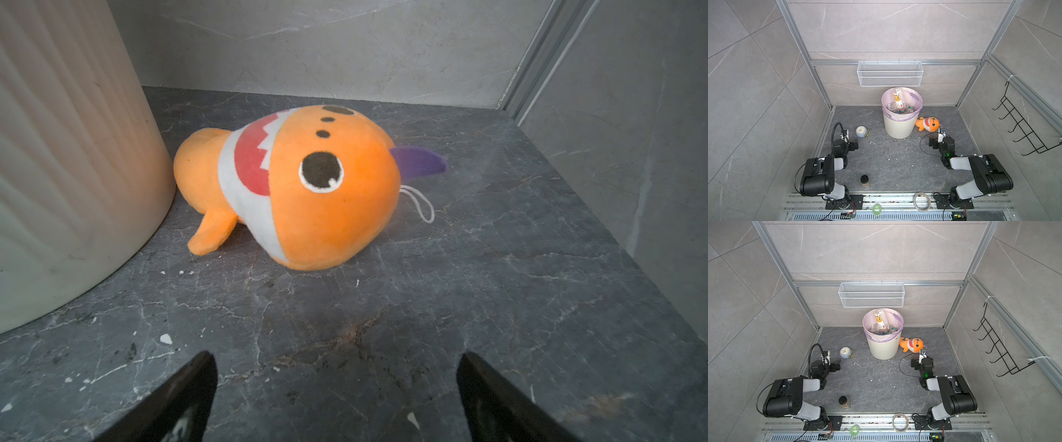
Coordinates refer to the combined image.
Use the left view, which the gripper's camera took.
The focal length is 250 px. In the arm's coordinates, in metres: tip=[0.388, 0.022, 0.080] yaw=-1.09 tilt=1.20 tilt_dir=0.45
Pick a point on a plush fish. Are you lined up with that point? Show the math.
Plush fish: pixel (307, 183)
Going straight down, the gripper lands at: (326, 398)
Gap right in the image ≈ -0.017 m
Gap up in the image ≈ 0.079 m
Image right, in the arm's axes = (cos(yaw), sin(yaw)) = (cos(-1.09), sin(-1.09)) = (0.462, -0.887)
Image up, in the arm's axes = (-sin(yaw), cos(yaw)) = (0.887, 0.462)
Move = gap right × image right + gap up × image up = -0.017 × (0.462, -0.887) + 0.079 × (0.887, 0.462) = (0.062, 0.052) m
Goal = tip + move = (0.388, 0.022) + (0.062, 0.052) = (0.450, 0.074) m
Length of the move = √(0.062² + 0.052²) = 0.081 m
Lined up (within 0.02 m)? 0.081 ≥ 0.02, so no
